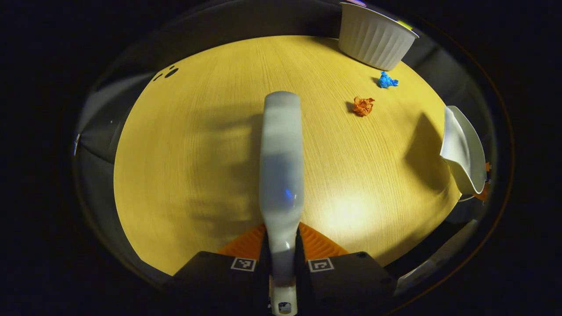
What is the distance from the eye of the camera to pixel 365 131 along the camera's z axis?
171 mm

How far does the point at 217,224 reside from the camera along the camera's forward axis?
143 millimetres

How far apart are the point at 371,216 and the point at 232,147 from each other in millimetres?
205

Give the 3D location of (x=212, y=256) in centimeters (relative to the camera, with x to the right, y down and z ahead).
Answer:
(-4.6, 7.4, 6.5)

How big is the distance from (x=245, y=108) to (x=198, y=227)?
0.650 feet

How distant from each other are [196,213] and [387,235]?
10.33 inches

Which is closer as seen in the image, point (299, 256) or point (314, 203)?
point (299, 256)

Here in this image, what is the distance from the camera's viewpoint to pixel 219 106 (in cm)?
19.0

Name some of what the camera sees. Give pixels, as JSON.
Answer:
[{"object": "bin", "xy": [375, 34]}, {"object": "broom", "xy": [281, 149]}]

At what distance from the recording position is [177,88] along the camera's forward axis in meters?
0.21

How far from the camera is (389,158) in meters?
0.16

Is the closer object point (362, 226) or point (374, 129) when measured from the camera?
point (362, 226)

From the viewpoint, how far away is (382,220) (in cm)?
13.5

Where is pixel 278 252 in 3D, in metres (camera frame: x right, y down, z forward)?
(-0.002, 0.087, 0.094)

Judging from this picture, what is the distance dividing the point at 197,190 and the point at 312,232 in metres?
0.15

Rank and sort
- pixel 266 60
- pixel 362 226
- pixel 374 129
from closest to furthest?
pixel 362 226 < pixel 374 129 < pixel 266 60

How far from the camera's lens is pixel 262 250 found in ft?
0.29

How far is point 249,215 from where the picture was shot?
14.6cm
